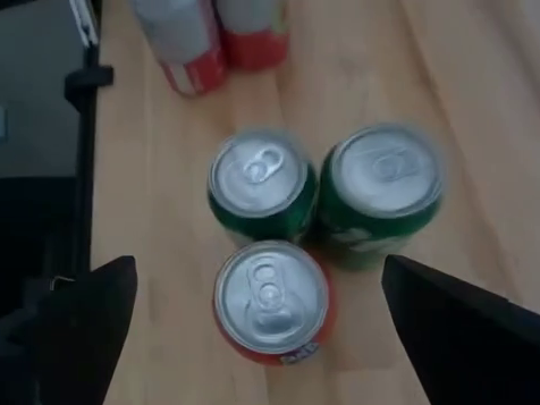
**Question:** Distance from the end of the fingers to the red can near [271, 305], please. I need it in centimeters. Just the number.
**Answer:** 8.2

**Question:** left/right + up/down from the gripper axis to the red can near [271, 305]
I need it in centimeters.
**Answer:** right 1.6, down 5.5

